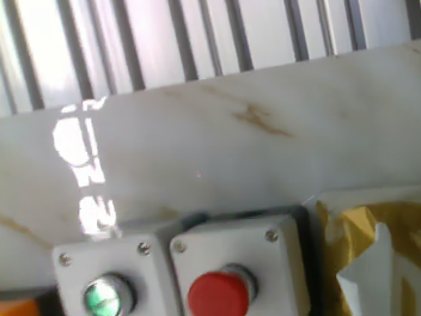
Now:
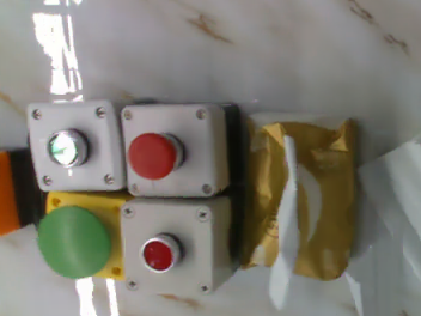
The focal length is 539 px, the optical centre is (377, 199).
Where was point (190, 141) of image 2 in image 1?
[262, 270]
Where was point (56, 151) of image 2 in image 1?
[95, 304]
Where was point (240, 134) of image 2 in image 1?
[313, 242]
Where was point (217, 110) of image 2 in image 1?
[288, 224]
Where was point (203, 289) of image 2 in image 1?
out of view
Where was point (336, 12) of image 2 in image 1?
[419, 81]
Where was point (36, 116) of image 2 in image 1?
[64, 262]
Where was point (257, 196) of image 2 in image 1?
out of view
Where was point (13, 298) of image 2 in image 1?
out of view
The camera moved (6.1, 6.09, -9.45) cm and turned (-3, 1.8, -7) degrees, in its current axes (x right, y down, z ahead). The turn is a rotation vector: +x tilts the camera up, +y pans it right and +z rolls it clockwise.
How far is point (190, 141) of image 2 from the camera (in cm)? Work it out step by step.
Same point in image 1: (262, 270)
Lens distortion: small
With the camera's turn undone = (262, 270) rotated by (3, -1.8, 7) degrees = (239, 226)
Disparity in y = 226 - 141 = 85 px
Pixels from centre = 226 - 199 = 27 px
Depth = (focal length * move down - pixels from centre * move ahead) / disparity = (539 * 6.09 - 27 * (-9.45)) / 85 = (3282.51 - (-255.15)) / 85 = 3537.66 / 85 = 41.6 cm
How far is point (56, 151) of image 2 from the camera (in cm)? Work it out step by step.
Same point in image 1: (95, 304)
Lens distortion: small
With the camera's turn undone = (95, 304) rotated by (3, -1.8, 7) degrees = (66, 240)
Disparity in y = 240 - 151 = 89 px
Pixels from centre = 240 - 199 = 41 px
Depth = (focal length * move down - pixels from centre * move ahead) / disparity = (539 * 6.09 - 41 * (-9.45)) / 89 = (3282.51 - (-387.45)) / 89 = 3669.96 / 89 = 41.2 cm
